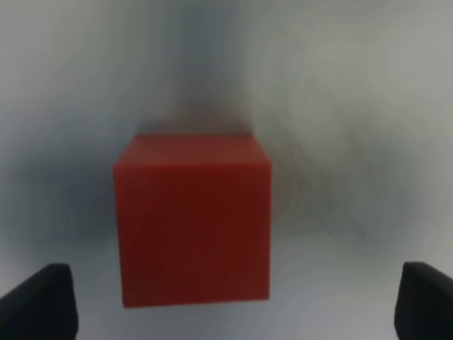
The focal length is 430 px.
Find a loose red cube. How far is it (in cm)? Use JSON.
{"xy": [192, 219], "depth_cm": 11.3}
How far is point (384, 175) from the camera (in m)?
0.152
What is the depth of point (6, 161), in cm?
14.0
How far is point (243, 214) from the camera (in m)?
0.114
